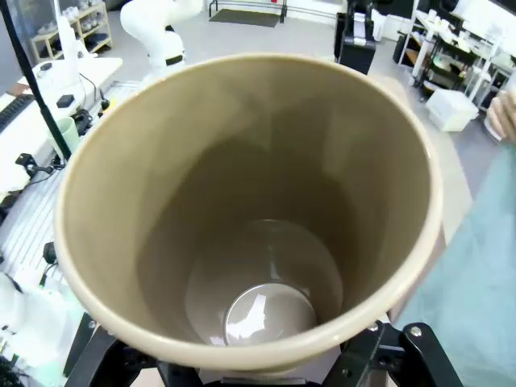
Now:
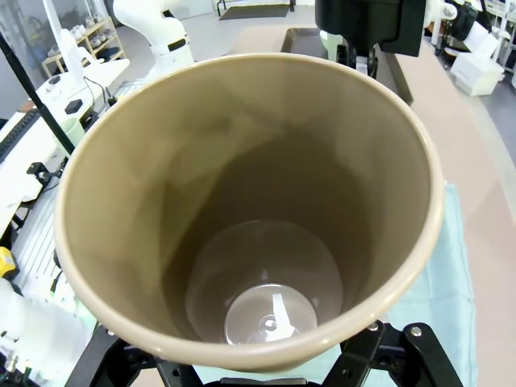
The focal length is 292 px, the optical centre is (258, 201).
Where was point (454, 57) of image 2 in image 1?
[431, 92]
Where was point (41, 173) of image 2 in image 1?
[30, 166]
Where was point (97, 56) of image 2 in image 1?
[86, 42]
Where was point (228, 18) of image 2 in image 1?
[219, 20]
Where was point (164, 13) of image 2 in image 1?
[167, 27]
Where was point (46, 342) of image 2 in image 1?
[38, 332]
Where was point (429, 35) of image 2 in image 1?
[410, 65]
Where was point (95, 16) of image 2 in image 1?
[90, 0]
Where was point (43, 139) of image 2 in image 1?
[32, 130]
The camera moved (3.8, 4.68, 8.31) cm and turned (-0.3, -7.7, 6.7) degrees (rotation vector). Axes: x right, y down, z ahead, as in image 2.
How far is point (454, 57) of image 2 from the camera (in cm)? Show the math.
Match in image 1: (431, 92)
Lens distortion: too large to triangulate
Estimated depth ≈ 217.9 cm
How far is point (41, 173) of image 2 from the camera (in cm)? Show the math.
Match in image 1: (30, 166)
Lens distortion: too large to triangulate
Estimated depth ≈ 68.5 cm
